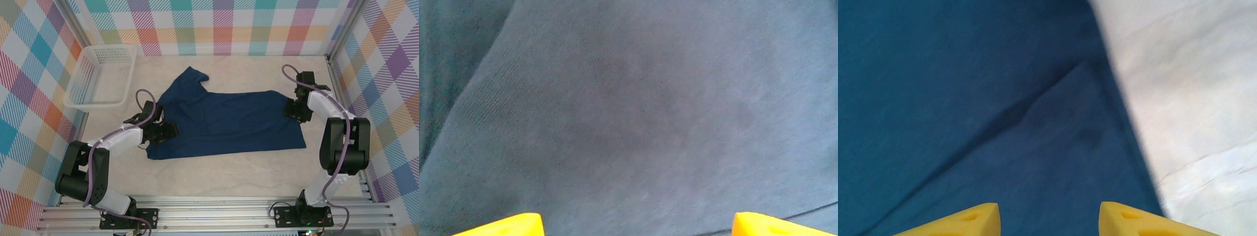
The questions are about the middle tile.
The left/right gap between the gripper fingers and the navy cloth at x=648, y=85 measures 4 mm to the right.
Depth-wise, along the approach, the navy cloth at x=648, y=85 lies in front of the fingers by 40 mm.
